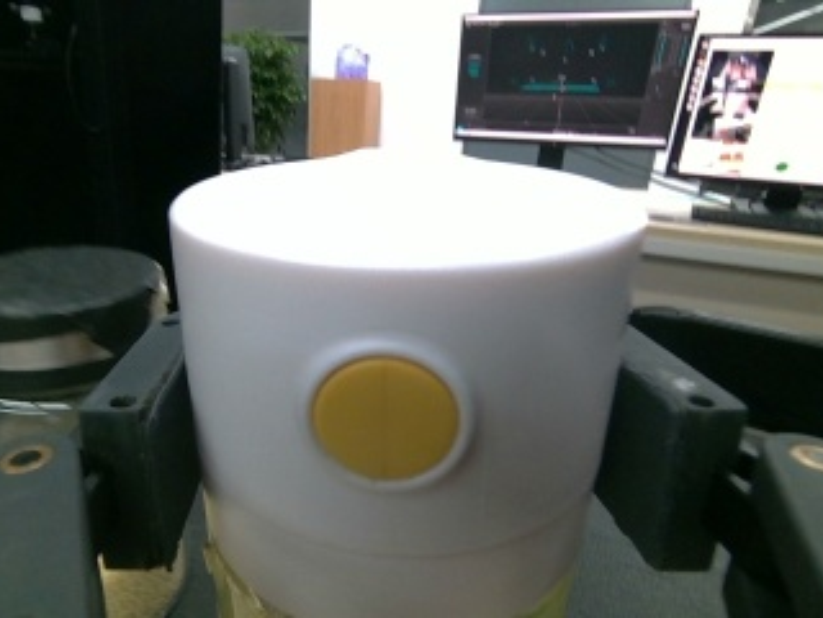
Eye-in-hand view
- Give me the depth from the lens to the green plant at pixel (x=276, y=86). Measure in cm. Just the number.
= 425.8
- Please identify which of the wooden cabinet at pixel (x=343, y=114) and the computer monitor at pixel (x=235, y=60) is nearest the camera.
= computer monitor
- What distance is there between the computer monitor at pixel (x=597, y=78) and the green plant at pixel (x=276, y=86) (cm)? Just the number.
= 315.8
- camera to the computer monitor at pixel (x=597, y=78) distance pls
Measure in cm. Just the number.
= 152.1
